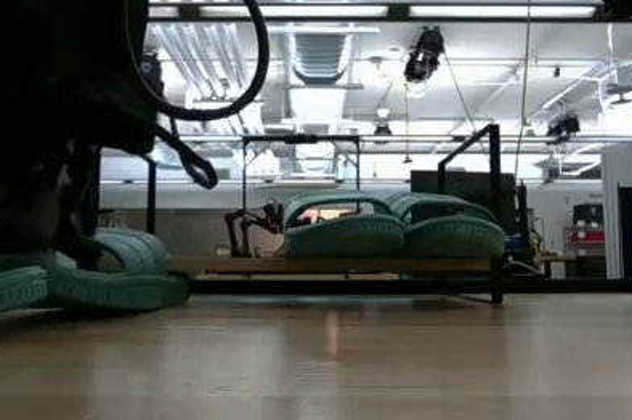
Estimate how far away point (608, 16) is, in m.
0.45
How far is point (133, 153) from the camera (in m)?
0.32
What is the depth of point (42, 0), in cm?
21.0
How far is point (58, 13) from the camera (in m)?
0.21
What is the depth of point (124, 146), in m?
0.31
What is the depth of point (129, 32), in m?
0.25
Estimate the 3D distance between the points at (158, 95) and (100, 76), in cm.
3.6
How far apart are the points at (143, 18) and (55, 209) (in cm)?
10.9
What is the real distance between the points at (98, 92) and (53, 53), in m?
0.07
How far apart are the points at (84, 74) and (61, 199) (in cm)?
8.1
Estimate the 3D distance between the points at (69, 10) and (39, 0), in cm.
1.2
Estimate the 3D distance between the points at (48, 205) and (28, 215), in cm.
1.5
